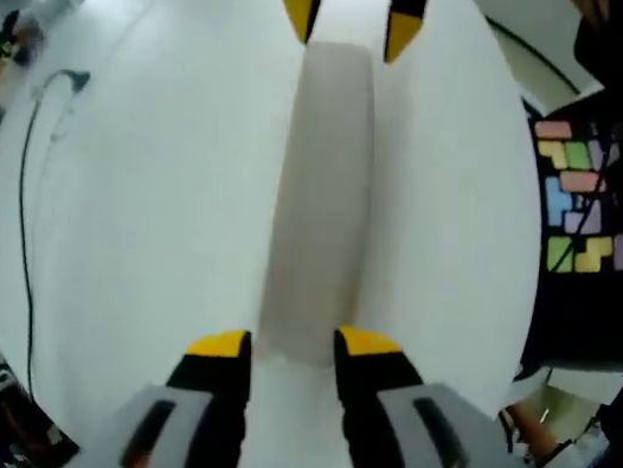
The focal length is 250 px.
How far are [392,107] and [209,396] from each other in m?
0.22

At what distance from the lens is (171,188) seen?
0.17m

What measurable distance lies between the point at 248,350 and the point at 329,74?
0.16 m

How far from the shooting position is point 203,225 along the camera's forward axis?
166 mm

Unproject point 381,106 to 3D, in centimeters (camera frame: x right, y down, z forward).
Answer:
(6.0, -10.4, 18.0)

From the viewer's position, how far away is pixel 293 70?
0.18 metres

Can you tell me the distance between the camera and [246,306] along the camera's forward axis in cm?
16.0

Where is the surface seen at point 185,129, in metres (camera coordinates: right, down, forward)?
(-0.105, -0.087, 0.176)

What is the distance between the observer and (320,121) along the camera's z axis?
12.9cm

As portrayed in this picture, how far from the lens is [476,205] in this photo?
17.1 centimetres

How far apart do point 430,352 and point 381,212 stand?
0.11m

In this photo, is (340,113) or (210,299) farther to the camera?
(210,299)

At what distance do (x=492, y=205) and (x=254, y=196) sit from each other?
0.20 meters

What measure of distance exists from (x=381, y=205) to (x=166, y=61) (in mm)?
269

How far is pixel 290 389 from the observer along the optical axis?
0.15 metres

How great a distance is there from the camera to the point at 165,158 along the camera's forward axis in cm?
17.3

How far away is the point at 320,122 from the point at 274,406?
195 mm

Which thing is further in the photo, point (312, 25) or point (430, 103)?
point (430, 103)

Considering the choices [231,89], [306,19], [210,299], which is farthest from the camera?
[231,89]

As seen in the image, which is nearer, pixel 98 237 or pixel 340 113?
pixel 340 113

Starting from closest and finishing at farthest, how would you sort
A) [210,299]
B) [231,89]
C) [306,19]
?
[306,19] → [210,299] → [231,89]

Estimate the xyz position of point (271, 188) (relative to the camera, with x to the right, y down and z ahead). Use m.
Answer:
(-0.028, -0.031, 0.170)

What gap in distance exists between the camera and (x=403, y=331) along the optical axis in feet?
0.52
